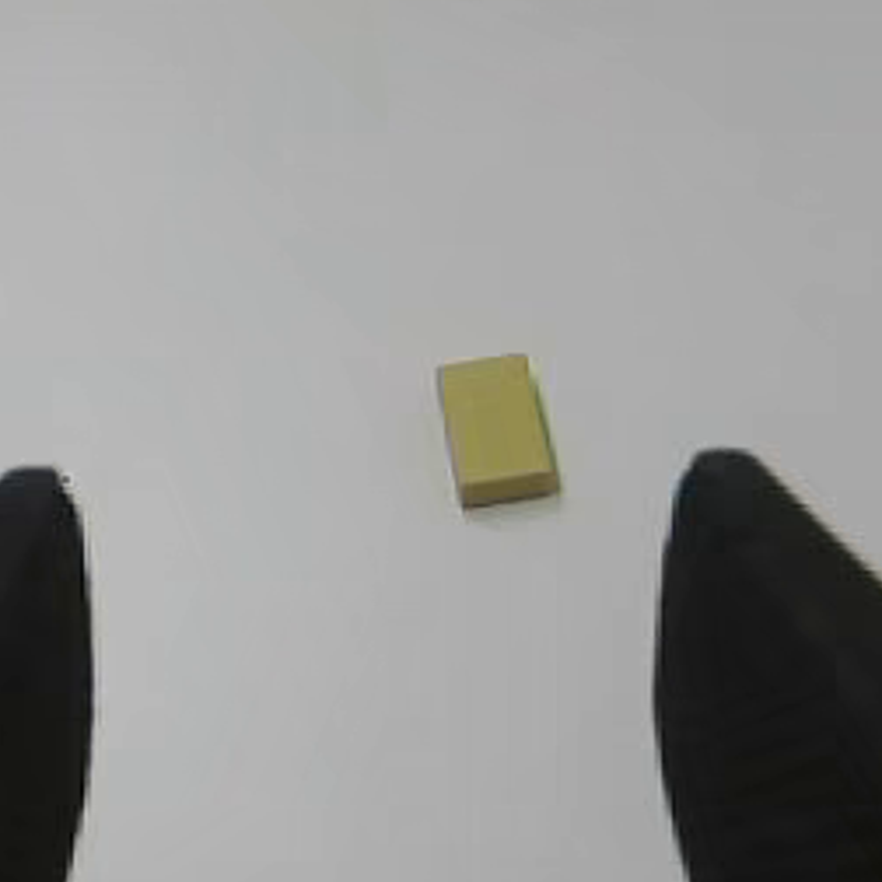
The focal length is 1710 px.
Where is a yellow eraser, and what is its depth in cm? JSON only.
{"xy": [495, 407], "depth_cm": 37.7}
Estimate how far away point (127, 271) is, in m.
0.419
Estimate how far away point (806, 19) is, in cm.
45.9
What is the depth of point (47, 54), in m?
0.466
